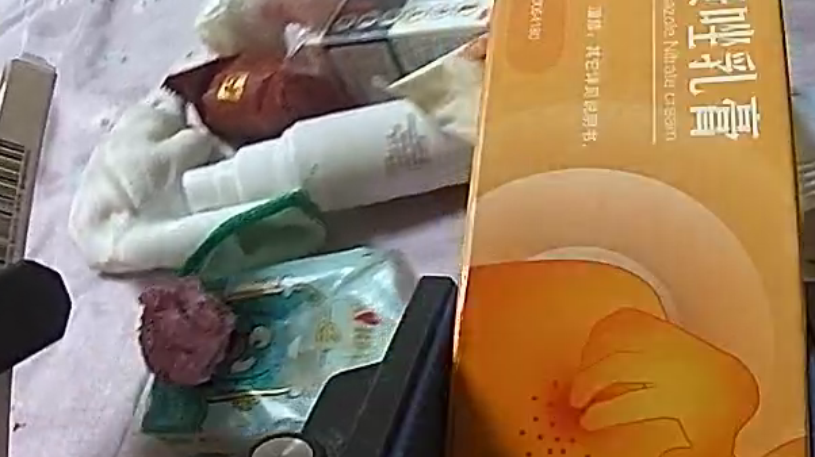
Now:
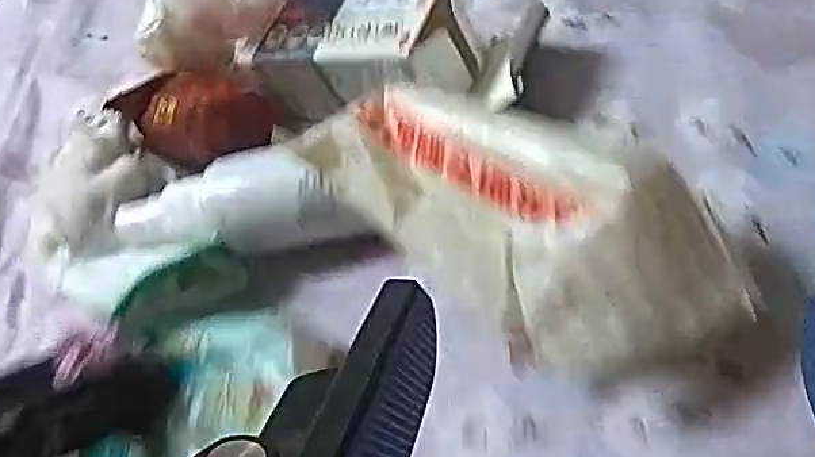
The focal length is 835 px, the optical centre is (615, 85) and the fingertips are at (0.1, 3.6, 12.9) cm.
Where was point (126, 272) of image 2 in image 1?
[197, 229]
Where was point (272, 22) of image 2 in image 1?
[339, 10]
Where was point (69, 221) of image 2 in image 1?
[130, 184]
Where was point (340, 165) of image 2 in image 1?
[447, 106]
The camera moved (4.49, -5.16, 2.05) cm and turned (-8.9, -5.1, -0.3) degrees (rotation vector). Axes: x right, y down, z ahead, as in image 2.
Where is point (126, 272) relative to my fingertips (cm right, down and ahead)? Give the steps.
Match in image 1: (197, 229)
Lens distortion: too large to triangulate
Depth ≈ 21.4 cm
Right of the camera ≈ -14.6 cm
Down from the camera ≈ 5.6 cm
From the fingertips = (right, down, depth) - fingertips = (-14.6, 5.6, 21.4) - (0.1, 3.6, 12.9) = (-14.7, 2.0, 8.5) cm
Between the fingers? no
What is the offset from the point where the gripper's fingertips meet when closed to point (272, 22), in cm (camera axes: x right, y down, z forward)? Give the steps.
Match in image 1: (339, 10)
Lens distortion: large, but it mostly cancels out here
Corrected for the turn = (339, 10) rotated by (8.9, 5.1, 0.3) degrees = (414, -121)
Parallax in y = -121 - 22 = -143 px
Pixels from centre = -121 - 85 = -206 px
Depth = (focal length * move down - pixels from centre * move ahead) / parallax = (835 * (-5.16) - (-206) * 2.05) / (-143) = (-4308.6 - (-422.3)) / (-143) = -3886.3 / (-143) = 27.2 cm
Right of the camera ≈ -11.9 cm
Down from the camera ≈ -2.2 cm
From the fingertips = (right, down, depth) - fingertips = (-11.9, -2.2, 27.2) - (0.1, 3.6, 12.9) = (-12.0, -5.8, 14.3) cm
Between the fingers? no
